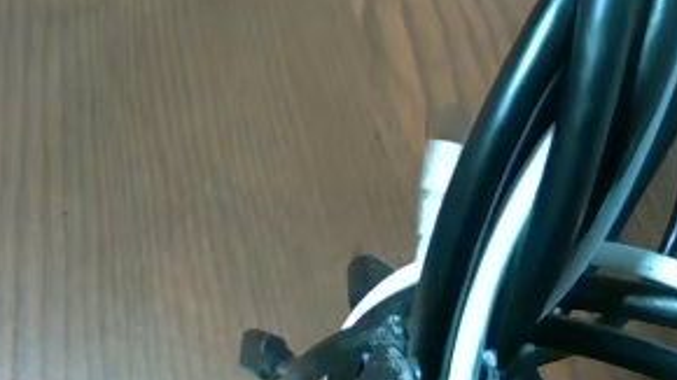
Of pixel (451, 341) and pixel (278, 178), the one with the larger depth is pixel (278, 178).
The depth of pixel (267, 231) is 29.0 cm.
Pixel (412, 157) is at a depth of 31.1 cm.
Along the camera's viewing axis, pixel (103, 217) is 29.1 cm out.
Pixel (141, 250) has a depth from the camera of 28.4 cm.
